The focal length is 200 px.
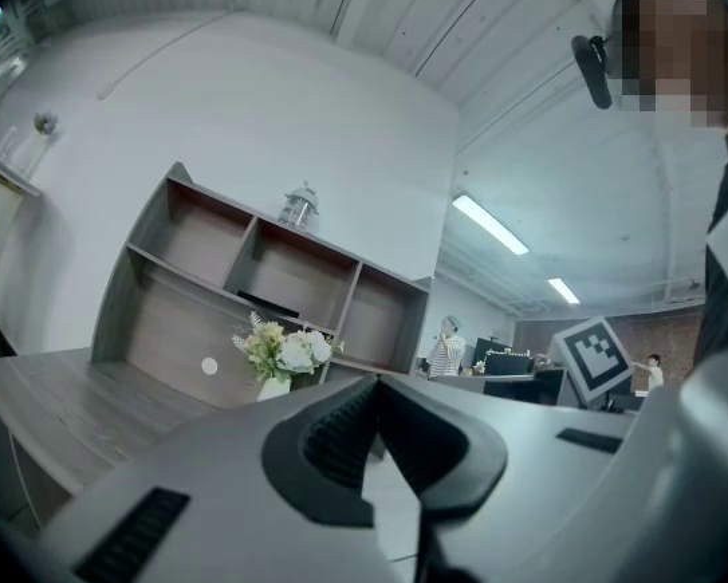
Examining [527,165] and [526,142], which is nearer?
[526,142]

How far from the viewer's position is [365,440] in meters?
0.098

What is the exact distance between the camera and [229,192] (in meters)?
0.559

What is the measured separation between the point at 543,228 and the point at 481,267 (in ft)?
4.567

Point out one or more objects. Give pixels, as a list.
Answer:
- glass jar [299, 205]

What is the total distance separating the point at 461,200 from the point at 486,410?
6.399 feet

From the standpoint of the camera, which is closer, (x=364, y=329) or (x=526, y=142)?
(x=364, y=329)

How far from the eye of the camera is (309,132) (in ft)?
2.217

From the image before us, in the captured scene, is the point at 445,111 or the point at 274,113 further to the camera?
the point at 445,111

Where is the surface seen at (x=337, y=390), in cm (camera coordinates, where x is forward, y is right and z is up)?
(9.3, -1.3, -4.8)

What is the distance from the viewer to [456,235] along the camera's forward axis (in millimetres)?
2672

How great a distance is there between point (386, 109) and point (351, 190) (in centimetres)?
63.9

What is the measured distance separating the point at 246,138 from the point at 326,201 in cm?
41.5

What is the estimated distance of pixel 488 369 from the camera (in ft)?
7.406

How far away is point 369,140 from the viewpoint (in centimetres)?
77.7

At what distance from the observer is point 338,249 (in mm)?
551

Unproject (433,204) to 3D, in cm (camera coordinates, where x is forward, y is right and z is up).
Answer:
(86.9, 33.0, 41.1)

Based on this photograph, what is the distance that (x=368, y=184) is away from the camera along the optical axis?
2.454ft
